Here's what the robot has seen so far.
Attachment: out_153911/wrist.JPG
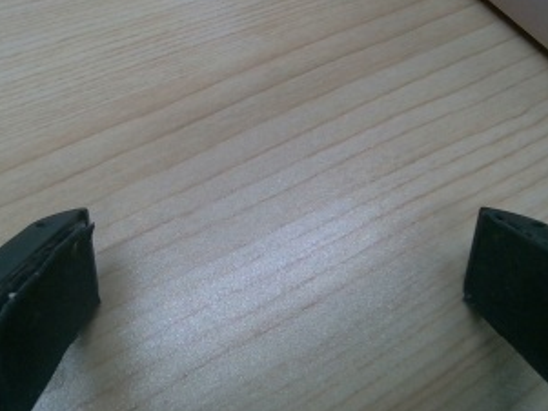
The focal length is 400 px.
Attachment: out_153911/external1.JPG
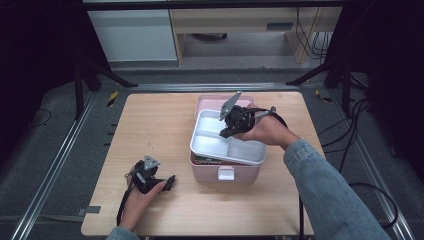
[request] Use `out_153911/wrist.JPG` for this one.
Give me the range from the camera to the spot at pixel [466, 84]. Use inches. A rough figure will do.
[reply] The camera is 6 in from the spot at pixel [466, 84].
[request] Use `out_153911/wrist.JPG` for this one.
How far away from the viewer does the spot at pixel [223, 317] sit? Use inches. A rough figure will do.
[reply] 4 in.
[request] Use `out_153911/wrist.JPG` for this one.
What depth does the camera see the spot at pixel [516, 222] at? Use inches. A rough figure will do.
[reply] It's 3 in away.
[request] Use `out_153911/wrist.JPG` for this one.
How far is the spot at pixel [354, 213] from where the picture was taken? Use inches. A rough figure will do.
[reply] Its depth is about 5 in.
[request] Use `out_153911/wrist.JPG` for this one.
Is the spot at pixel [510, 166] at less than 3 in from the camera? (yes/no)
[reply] No
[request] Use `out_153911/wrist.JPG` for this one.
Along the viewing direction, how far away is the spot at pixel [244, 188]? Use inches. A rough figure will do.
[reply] The depth is 5 in.
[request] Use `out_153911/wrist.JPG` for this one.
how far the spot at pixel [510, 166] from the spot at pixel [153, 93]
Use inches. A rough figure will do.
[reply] Around 5 in, point to point.
